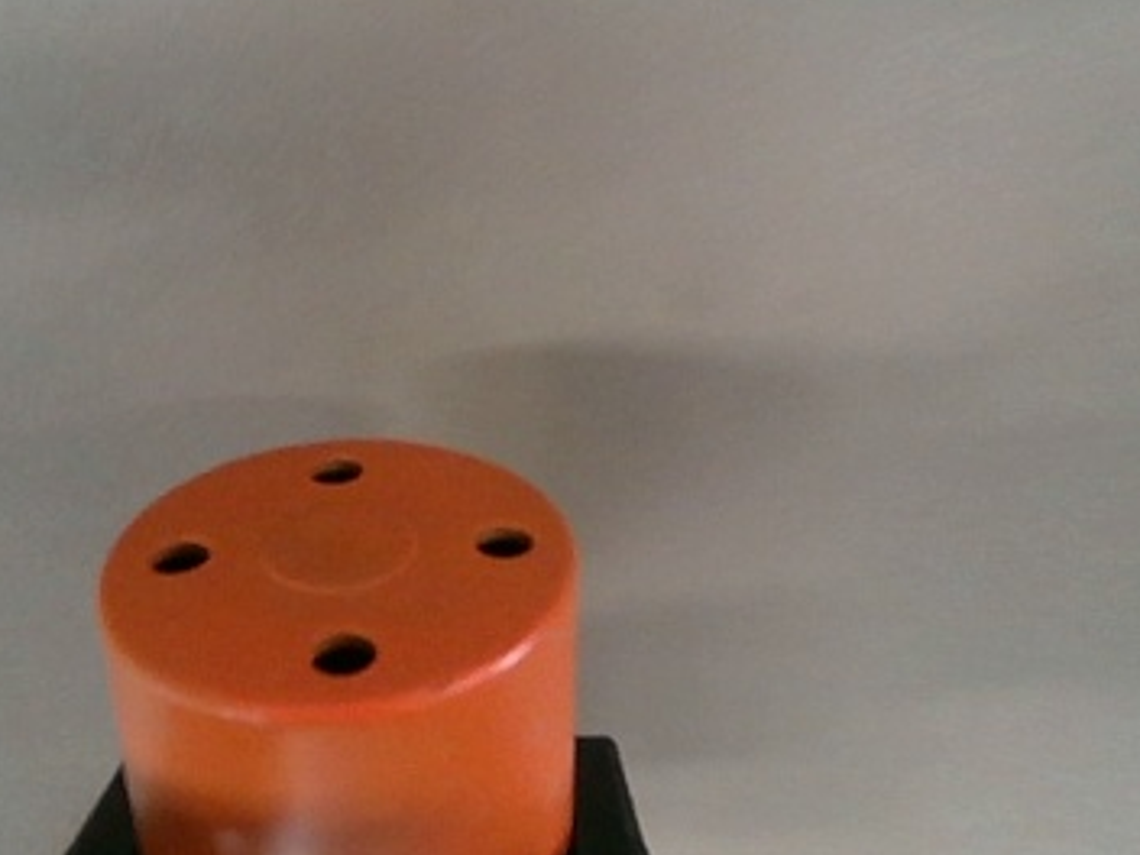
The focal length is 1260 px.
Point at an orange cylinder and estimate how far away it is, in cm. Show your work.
Position in the image: (338, 623)
Edge pixels: (124, 767), (571, 767)
Size in pixels = 571 - 124 = 447 px
Physical size: about 4.4 cm
Distance = focal length * physical size / size in pixels = 1260 * 4.4 / 447 = 12.4 cm
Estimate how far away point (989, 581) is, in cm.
17.4
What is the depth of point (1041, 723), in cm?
18.3
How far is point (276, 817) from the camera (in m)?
0.111
